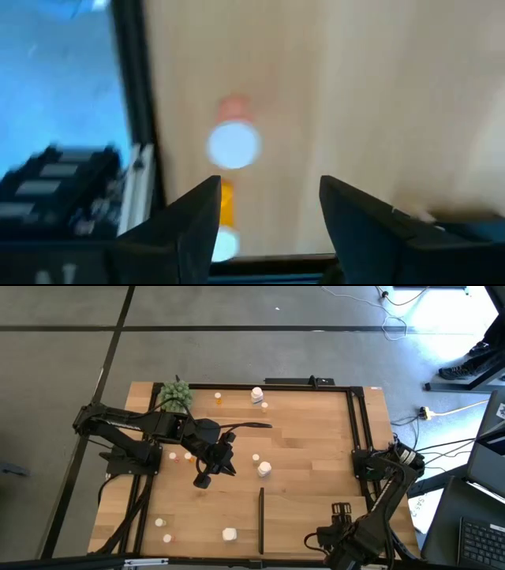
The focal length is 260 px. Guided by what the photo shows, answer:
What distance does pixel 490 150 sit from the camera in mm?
220

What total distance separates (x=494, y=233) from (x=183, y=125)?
333 mm

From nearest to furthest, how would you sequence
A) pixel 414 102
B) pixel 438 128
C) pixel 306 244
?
pixel 414 102 < pixel 438 128 < pixel 306 244

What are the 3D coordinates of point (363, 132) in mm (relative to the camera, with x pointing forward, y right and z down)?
(202, 89, -7)

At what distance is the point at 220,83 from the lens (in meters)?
0.176

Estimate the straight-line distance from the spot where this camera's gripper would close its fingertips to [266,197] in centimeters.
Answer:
12.0

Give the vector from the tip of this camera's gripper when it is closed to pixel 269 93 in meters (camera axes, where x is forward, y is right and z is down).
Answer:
(0.071, 0.002, -0.052)

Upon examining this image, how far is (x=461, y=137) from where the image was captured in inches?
8.52

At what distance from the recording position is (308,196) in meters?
0.228

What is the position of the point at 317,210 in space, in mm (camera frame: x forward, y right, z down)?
(236, 61, 65)

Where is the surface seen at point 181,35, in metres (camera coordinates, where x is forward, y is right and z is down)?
(0.161, -0.045, -0.066)

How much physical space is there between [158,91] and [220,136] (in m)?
0.079

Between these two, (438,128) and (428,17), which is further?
(438,128)

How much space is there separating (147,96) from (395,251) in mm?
178

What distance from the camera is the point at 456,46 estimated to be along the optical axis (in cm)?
17.9

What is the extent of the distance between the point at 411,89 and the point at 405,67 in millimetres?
19

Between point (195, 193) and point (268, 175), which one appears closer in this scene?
point (195, 193)

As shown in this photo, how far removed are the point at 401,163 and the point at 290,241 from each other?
0.125 meters

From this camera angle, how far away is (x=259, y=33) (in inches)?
6.38

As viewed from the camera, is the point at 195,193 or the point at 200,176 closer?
the point at 195,193

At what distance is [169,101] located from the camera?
18.0 centimetres

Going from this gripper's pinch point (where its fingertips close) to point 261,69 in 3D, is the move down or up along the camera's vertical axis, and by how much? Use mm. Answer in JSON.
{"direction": "up", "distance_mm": 67}

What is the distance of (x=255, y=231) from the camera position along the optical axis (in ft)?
0.787

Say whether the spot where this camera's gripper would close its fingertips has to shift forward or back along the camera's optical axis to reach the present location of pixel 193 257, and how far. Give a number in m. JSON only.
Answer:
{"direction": "back", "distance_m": 0.041}

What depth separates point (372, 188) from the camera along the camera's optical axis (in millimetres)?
227

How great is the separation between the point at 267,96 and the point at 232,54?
37 mm

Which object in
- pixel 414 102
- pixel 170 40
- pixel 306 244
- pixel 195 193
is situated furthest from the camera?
pixel 306 244
